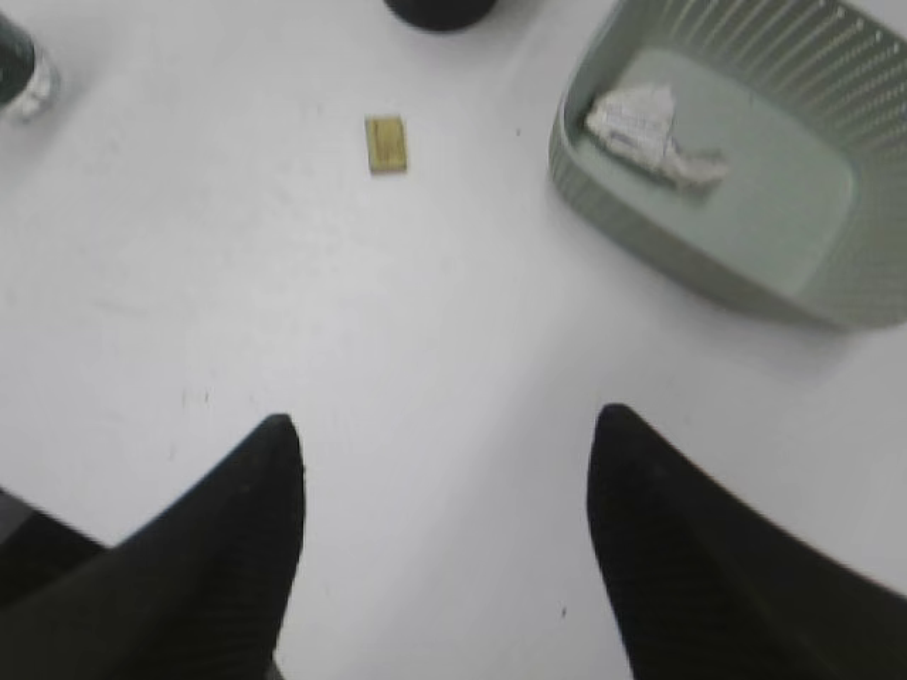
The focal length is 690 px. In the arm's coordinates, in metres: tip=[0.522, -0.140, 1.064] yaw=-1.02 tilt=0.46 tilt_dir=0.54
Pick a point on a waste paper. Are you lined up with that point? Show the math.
Waste paper: pixel (654, 131)
Going straight down, the gripper lands at: (438, 374)
Offset right in the picture: about 0.123 m
Offset up in the picture: about 0.139 m
Picture right, in the arm's axes = (cos(yaw), sin(yaw)) = (cos(-1.02), sin(-1.02)) = (0.523, -0.852)
Picture up, in the arm's axes = (-sin(yaw), cos(yaw)) = (0.852, 0.523)
Move = offset right * picture right + offset up * picture up = 0.123 * (0.523, -0.852) + 0.139 * (0.852, 0.523) = (0.183, -0.032) m
New position = tip + move = (0.522, -0.140) + (0.183, -0.032) = (0.705, -0.172) m
Distance to move = sqrt(0.183^2 + (-0.032)^2) = 0.186 m
Lined up (within 0.02 m)? 0.186 >= 0.02, so no
